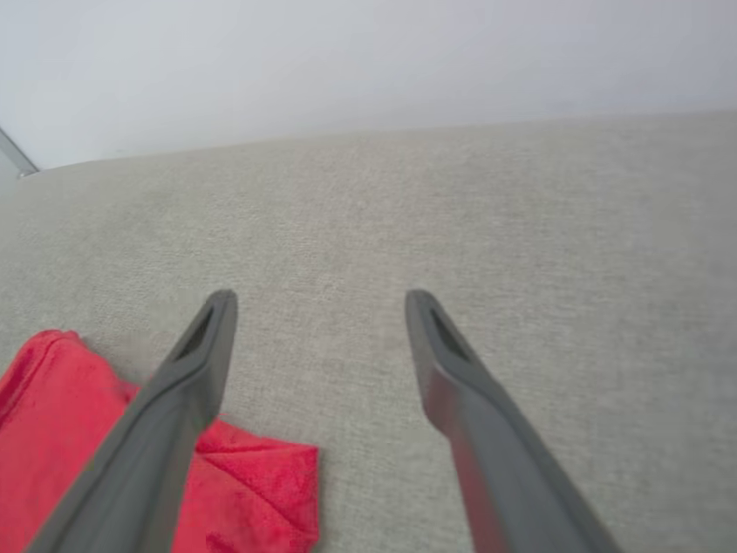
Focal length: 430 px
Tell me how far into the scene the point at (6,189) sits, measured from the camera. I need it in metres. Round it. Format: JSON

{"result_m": 0.55}

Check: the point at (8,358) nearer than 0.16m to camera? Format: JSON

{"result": false}

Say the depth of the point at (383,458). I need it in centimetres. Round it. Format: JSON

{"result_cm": 20}

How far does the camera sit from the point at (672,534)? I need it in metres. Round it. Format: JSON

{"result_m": 0.16}

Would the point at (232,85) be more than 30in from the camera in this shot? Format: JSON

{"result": false}

